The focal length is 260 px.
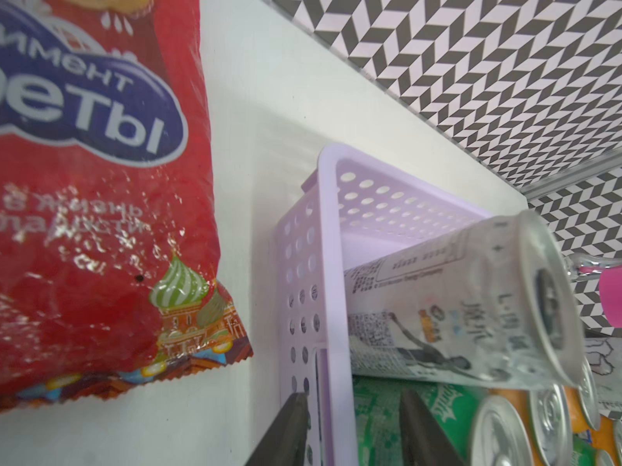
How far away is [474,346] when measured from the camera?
7.6 centimetres

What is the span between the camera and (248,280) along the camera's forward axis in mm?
179

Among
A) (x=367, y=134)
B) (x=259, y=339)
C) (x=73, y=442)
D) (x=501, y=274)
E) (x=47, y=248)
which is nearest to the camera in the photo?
(x=501, y=274)

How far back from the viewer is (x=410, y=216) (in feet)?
0.71

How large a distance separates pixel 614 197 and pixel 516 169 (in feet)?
0.72

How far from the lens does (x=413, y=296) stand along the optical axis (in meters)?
0.09

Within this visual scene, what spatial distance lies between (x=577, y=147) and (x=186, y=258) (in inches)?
30.03

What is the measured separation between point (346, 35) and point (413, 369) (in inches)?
13.04

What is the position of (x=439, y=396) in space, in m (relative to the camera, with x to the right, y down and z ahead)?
(0.054, 0.064, 0.101)

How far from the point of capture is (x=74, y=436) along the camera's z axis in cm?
11.8

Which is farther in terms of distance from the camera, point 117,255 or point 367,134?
point 367,134

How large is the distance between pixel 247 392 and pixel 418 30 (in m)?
0.38

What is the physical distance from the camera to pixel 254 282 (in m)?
0.18

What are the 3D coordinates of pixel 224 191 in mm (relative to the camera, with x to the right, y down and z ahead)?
(-57, -25, 189)

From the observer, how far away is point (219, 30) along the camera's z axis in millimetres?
233

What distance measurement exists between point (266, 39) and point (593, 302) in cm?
79.0

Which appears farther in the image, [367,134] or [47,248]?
[367,134]

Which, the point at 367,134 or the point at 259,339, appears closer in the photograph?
the point at 259,339

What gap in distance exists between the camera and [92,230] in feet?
0.34

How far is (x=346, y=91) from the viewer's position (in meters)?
0.32

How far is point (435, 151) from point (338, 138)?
0.744 feet

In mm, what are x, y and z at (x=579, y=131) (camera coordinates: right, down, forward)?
(531, -190, 472)

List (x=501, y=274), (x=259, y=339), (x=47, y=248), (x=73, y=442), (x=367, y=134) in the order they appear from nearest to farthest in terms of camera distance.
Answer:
(x=501, y=274) < (x=47, y=248) < (x=73, y=442) < (x=259, y=339) < (x=367, y=134)
